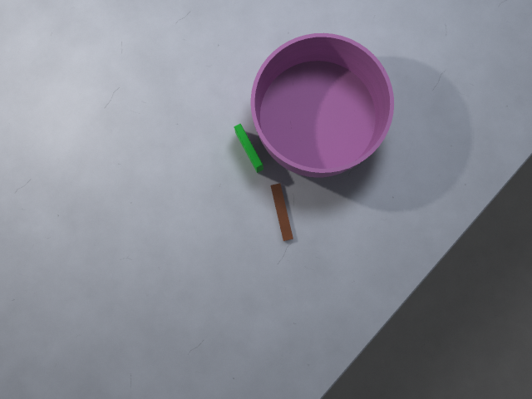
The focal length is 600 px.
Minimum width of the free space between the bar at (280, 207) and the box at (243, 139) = 2.2 centimetres
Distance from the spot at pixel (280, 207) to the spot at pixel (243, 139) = 9.6 centimetres
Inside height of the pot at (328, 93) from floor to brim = 6.7 centimetres
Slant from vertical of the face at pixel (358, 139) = 90 deg
